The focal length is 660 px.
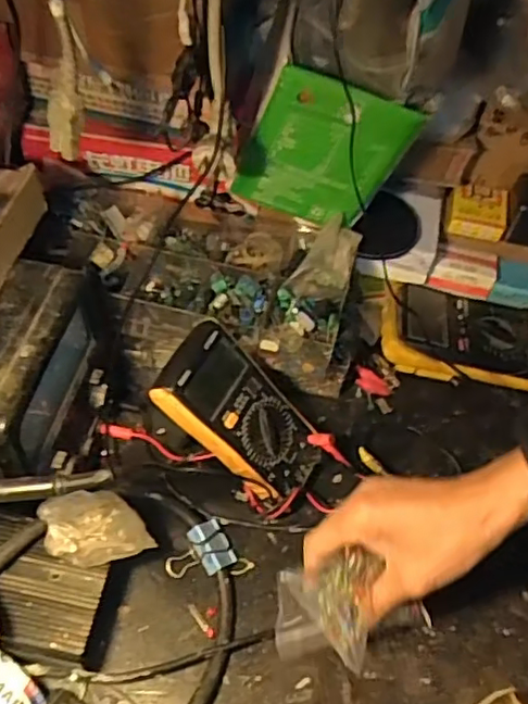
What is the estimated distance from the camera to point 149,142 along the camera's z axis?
67.9 centimetres

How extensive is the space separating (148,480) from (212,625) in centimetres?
15.4

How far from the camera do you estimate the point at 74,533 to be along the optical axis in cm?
47.1

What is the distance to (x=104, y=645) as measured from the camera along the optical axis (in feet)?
1.677

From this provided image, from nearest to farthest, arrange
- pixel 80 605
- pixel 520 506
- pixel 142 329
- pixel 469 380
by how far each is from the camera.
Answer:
pixel 520 506
pixel 80 605
pixel 142 329
pixel 469 380

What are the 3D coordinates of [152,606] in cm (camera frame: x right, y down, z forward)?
(-9.4, 21.5, 53.2)

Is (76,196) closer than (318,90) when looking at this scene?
No

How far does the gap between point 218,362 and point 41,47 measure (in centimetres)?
31.2

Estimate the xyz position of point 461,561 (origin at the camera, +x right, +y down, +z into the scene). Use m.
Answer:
(0.128, 0.139, 0.427)

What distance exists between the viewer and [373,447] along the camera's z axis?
62.9 cm

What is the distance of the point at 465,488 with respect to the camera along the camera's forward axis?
1.448 feet

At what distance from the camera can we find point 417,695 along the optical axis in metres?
0.502

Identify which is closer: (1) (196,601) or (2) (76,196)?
(1) (196,601)

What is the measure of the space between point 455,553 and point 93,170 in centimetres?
52.0

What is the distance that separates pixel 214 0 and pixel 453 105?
1.028 ft

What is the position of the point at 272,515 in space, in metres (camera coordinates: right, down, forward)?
(0.006, 0.145, 0.569)

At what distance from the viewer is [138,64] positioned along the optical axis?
0.593m

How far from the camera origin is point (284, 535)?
572 millimetres

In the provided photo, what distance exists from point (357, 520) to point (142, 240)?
0.347 metres

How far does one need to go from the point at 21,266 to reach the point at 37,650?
28.5 centimetres

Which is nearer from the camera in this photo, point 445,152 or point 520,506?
point 520,506

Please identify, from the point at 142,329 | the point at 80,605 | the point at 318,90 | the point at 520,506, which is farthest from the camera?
the point at 142,329

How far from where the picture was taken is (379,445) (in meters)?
0.629
